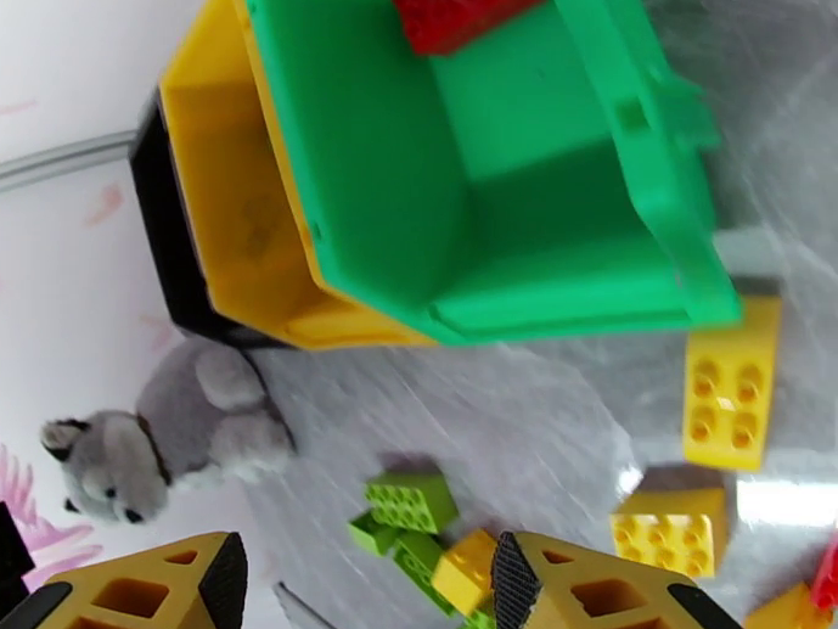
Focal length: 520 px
Prompt: If the gripper drifted off the grey-white plush husky and ended up over the yellow brick at (727,361), which way did it drift, right or left?
Response: right

Prompt: Suppose the yellow brick at (727,361) is rotated so it points at the grey-white plush husky. Does it then point left or right in the camera's view?
Response: left

Prompt: With +z pointing forward from the camera, does the yellow brick at (727,361) have the lesser z coordinate compared with the grey-white plush husky?
Response: yes

Prompt: If the grey-white plush husky were moved to exactly where the yellow brick at (727,361) is, would it look smaller in the photo?
Response: no

